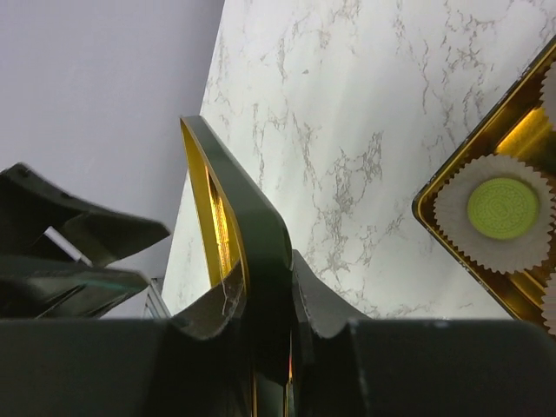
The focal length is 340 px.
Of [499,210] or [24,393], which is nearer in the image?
[24,393]

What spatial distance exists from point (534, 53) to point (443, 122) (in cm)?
7.5

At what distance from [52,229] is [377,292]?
29.7cm

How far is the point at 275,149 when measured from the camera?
0.48 m

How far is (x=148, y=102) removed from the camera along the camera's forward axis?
0.68m

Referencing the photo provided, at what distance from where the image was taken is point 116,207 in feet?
2.38

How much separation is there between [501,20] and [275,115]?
0.28 m

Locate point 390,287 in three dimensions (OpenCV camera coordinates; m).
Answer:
(0.109, 0.074, 0.324)

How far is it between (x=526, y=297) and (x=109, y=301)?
275 millimetres

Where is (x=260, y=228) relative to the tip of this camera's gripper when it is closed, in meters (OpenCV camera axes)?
(-0.003, -0.016, -0.054)

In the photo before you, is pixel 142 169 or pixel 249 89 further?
pixel 142 169

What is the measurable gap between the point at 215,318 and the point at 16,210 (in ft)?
0.78

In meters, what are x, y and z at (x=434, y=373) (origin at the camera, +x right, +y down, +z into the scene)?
(0.014, 0.015, 0.031)

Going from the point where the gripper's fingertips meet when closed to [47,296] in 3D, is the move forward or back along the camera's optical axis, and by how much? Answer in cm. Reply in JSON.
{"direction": "forward", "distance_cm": 6.0}

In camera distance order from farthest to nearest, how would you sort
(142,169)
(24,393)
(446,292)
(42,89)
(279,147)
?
(142,169), (42,89), (279,147), (446,292), (24,393)

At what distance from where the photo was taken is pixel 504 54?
258 millimetres

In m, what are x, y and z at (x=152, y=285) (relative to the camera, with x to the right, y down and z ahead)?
(-0.306, 0.188, 0.836)

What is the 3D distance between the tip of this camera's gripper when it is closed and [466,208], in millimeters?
186

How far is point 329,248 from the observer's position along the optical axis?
0.39 metres

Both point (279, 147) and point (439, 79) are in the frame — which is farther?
point (279, 147)

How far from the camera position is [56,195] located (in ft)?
0.83

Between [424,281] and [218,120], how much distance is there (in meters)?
0.45

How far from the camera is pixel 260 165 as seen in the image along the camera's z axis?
505mm

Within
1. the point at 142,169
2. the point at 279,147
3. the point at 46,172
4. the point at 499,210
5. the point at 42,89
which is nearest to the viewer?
the point at 499,210

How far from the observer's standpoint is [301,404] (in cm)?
7.5

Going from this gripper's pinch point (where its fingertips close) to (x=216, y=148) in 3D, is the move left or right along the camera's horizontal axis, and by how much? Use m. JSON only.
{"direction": "left", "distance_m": 0.026}

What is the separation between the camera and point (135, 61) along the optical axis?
0.64 metres
